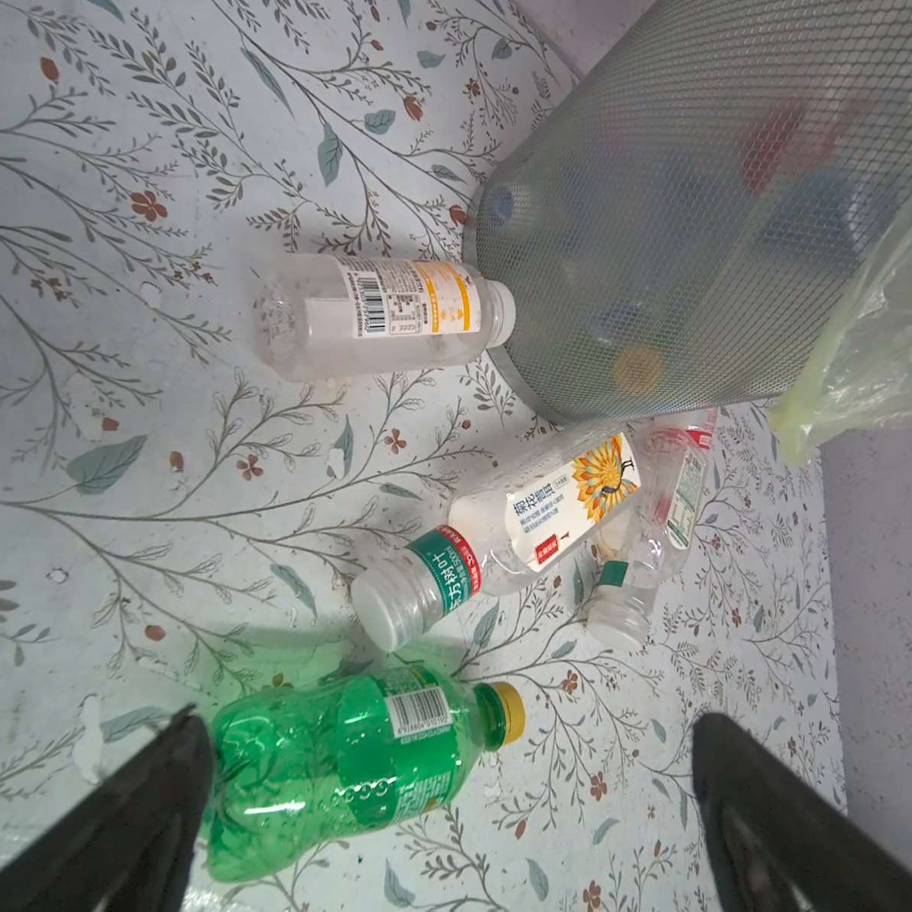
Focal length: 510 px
| approx. length of the sunflower-labelled bottle at <528, 511> | 0.199 metres |
| the sunflower-labelled bottle at <528, 511> width | 0.057 metres |
| the green bottle at <341, 758> vs the sunflower-labelled bottle at <528, 511> farther | The sunflower-labelled bottle |
